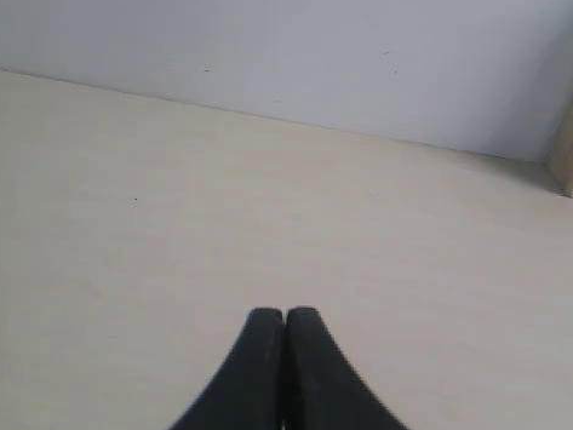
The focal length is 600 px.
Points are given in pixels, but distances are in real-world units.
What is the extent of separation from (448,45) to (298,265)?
0.32 metres

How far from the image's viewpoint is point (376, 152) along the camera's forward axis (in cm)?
66.3

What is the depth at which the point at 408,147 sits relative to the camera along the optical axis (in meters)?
0.69

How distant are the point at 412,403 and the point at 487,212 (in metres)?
0.27

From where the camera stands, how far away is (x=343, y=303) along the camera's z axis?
0.43 m

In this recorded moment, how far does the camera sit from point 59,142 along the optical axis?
0.57 m

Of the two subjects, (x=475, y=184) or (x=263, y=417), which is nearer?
(x=263, y=417)

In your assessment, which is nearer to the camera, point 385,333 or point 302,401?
point 302,401

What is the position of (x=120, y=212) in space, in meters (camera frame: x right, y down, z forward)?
(-0.136, -0.002, 0.489)

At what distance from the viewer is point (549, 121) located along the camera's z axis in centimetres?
66.8

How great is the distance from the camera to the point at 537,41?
2.035 ft

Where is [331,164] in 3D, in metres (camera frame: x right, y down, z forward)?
(0.047, -0.053, 0.621)

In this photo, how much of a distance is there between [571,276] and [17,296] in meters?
0.43

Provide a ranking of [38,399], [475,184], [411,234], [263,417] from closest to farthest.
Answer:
[263,417], [38,399], [411,234], [475,184]

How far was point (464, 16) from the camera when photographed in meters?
0.61

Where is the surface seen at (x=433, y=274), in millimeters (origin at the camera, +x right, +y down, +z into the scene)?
(117, 47, 480)

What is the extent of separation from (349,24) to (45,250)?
38.6cm

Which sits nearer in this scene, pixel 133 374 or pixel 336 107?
pixel 133 374

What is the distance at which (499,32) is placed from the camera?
2.029 ft

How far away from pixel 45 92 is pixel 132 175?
0.660 feet

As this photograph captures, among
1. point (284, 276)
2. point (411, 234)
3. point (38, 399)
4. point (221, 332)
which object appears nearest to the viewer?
point (38, 399)

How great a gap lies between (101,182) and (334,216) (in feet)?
0.68

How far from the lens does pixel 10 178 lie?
50.5 cm
